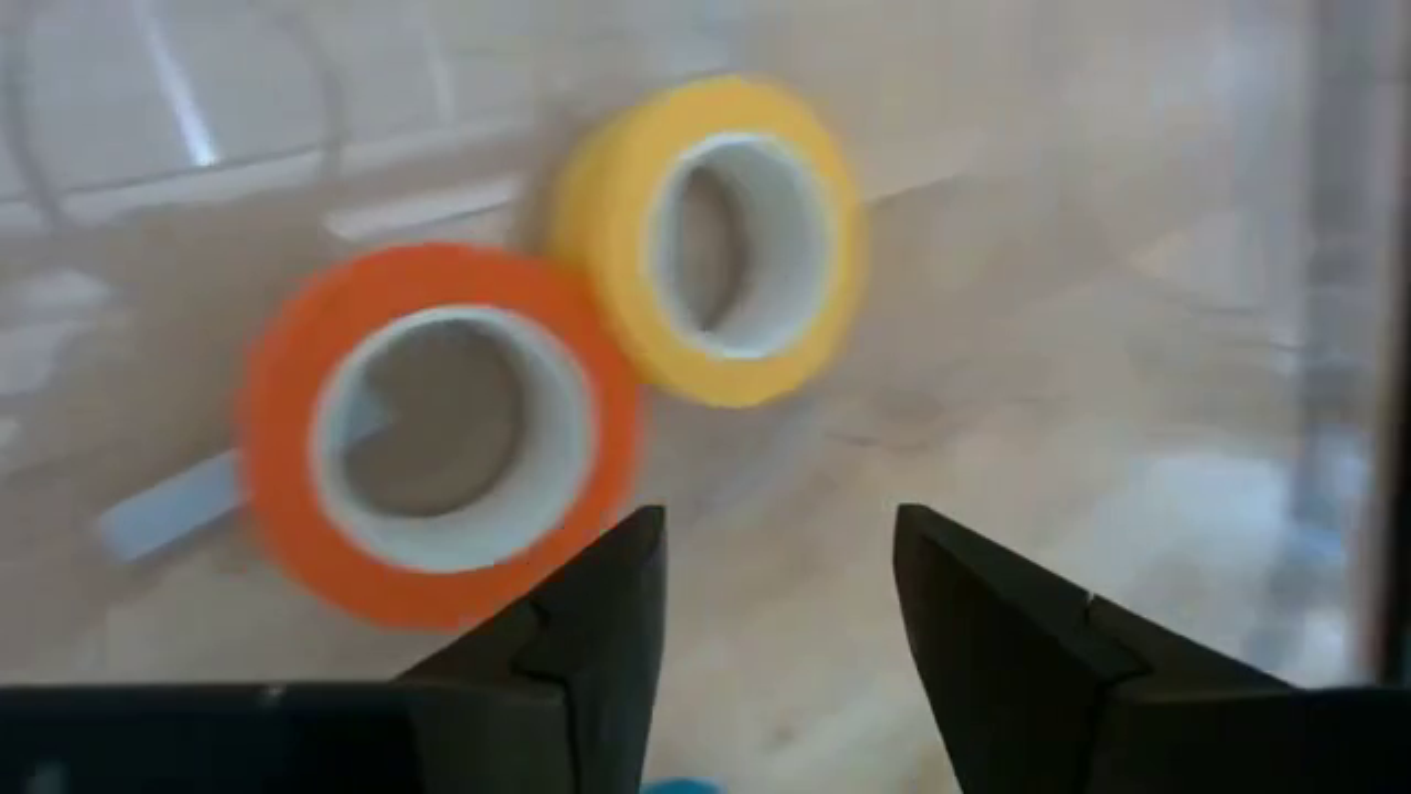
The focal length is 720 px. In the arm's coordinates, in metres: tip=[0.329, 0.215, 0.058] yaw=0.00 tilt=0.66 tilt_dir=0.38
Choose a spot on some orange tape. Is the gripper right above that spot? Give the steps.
Orange tape: pixel (431, 451)
Spot straight below the gripper: (602, 466)
Offset right in the image ≈ -0.036 m
Offset up in the image ≈ 0.007 m
Image right, in the arm's axes = (cos(yaw), sin(yaw)) = (cos(0.00), sin(0.00)) = (1.000, 0.000)
Image up, in the arm's axes = (-sin(yaw), cos(yaw)) = (0.000, 1.000)
Move = offset right × image right + offset up × image up = -0.036 × (1.000, 0.000) + 0.007 × (0.000, 1.000) = (-0.036, 0.007) m
Target = tip + move = (0.329, 0.215) + (-0.036, 0.007) = (0.293, 0.222) m
Length of the move = √((-0.036)² + 0.007²) = 0.037 m
Lined up (within 0.02 m)? 0.037 ≥ 0.02, so no
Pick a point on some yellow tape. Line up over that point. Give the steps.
Yellow tape: pixel (717, 230)
Spot straight below the gripper: (602, 466)
Offset right in the image ≈ 0.029 m
Offset up in the image ≈ 0.052 m
Image right, in the arm's axes = (cos(yaw), sin(yaw)) = (cos(0.00), sin(0.00)) = (1.000, 0.000)
Image up, in the arm's axes = (-sin(yaw), cos(yaw)) = (0.000, 1.000)
Move = offset right × image right + offset up × image up = 0.029 × (1.000, 0.000) + 0.052 × (0.000, 1.000) = (0.029, 0.052) m
Target = tip + move = (0.329, 0.215) + (0.029, 0.052) = (0.358, 0.267) m
Length of the move = √(0.029² + 0.052²) = 0.060 m
Lined up to begin with (within 0.02 m)? 0.060 ≥ 0.02, so no
